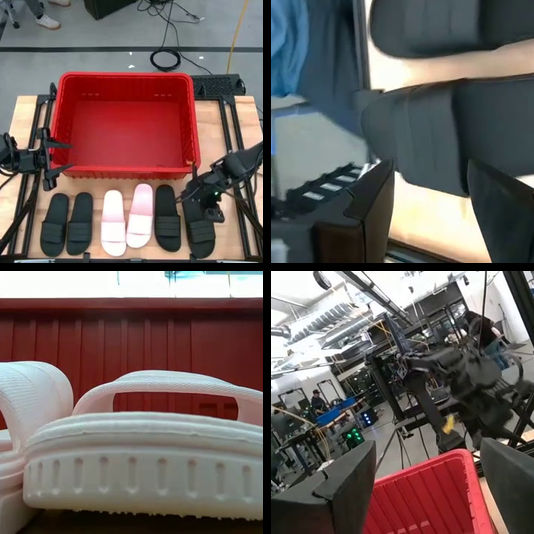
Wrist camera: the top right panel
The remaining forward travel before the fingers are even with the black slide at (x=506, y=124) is 4.4 in.
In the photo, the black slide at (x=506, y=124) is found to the right of the gripper.
